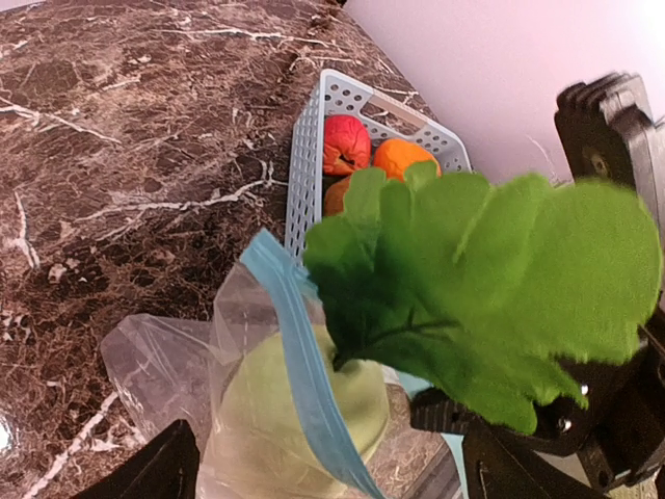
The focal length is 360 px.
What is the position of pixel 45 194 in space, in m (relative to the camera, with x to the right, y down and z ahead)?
(-0.228, -0.046, 0.228)

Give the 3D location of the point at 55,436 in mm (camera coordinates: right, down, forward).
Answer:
(-184, 127, 173)

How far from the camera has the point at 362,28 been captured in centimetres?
61.7

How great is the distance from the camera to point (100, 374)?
0.208 metres

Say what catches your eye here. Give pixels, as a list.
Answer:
- cream-white squash (260, 416)
- light blue zipper strip (301, 364)

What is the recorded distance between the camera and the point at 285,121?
1.288ft

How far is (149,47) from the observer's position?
1.103 feet

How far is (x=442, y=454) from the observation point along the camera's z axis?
0.319m

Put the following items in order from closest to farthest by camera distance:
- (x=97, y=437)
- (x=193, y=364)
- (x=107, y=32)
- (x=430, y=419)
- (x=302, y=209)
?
(x=430, y=419)
(x=97, y=437)
(x=193, y=364)
(x=302, y=209)
(x=107, y=32)

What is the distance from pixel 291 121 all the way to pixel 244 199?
131mm

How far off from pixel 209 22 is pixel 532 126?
55.3 cm

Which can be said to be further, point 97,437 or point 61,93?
point 61,93

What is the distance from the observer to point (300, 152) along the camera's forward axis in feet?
1.095

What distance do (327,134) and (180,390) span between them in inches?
10.47

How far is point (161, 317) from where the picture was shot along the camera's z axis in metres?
0.248

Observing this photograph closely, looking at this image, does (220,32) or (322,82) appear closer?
(322,82)

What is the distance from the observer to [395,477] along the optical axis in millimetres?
285

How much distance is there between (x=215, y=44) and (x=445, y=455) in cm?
55.4
